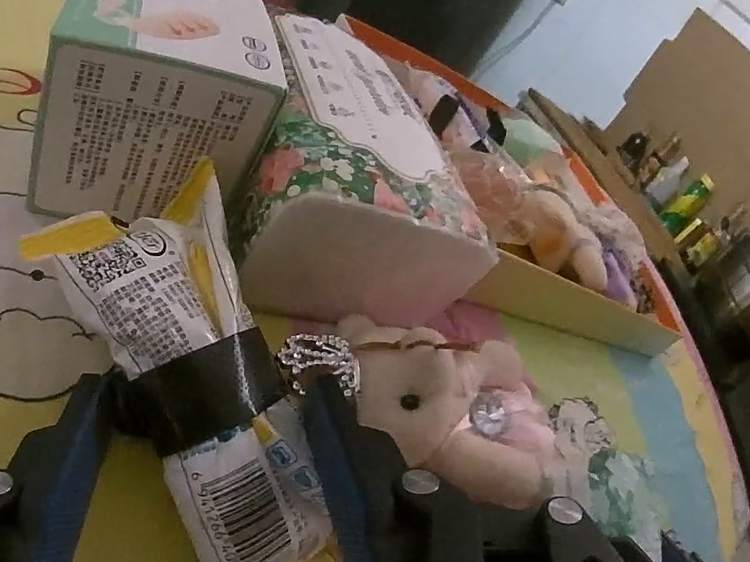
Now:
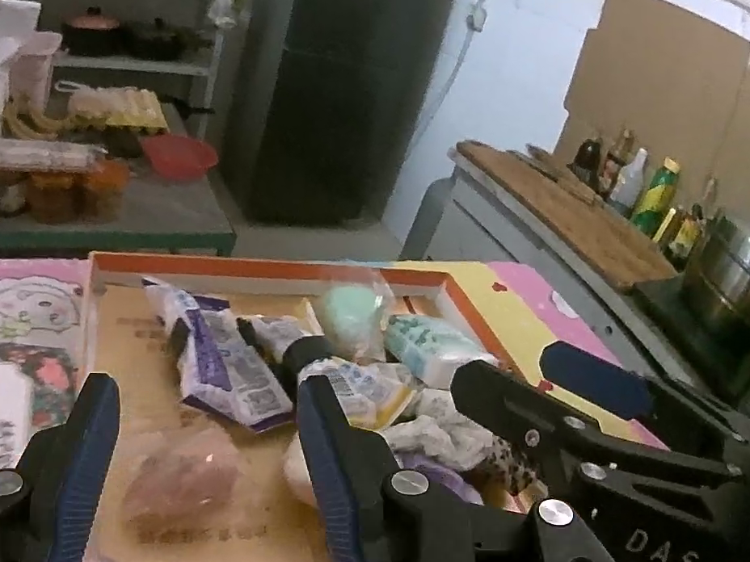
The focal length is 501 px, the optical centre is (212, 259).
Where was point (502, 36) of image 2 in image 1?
[586, 14]
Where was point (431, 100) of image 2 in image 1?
[498, 50]
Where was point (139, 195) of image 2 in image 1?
hidden
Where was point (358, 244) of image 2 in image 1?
hidden
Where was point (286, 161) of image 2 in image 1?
hidden
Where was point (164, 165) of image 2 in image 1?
hidden
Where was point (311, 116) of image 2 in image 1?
[385, 26]
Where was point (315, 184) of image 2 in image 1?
hidden
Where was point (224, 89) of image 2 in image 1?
out of view
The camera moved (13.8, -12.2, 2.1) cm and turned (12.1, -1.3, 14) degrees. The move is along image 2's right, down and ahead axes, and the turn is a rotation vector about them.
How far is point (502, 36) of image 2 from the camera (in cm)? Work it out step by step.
Match in image 1: (586, 14)
Lens distortion: too large to triangulate
Depth by eye ≈ 149.8 cm
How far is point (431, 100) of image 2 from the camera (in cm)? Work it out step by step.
Match in image 1: (498, 50)
Lens distortion: too large to triangulate
Depth by eye ≈ 192.2 cm
